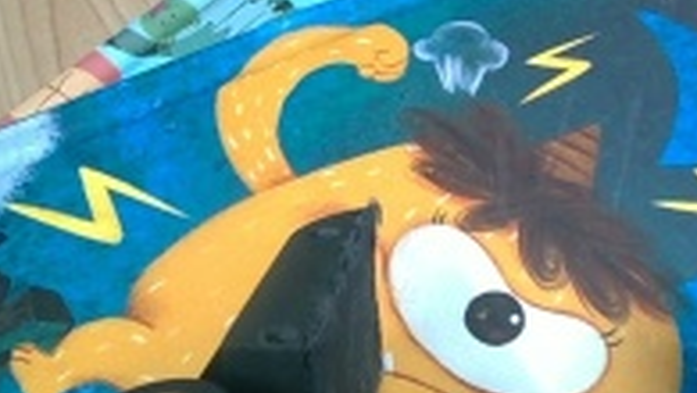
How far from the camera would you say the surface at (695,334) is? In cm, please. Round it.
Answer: 10 centimeters.
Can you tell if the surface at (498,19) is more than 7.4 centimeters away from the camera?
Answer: Yes.
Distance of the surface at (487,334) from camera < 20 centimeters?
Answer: Yes.
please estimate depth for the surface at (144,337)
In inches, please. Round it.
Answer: 5 inches.
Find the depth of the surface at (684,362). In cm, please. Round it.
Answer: 10 centimeters.
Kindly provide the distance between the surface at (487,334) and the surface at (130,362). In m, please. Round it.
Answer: 0.05 meters.
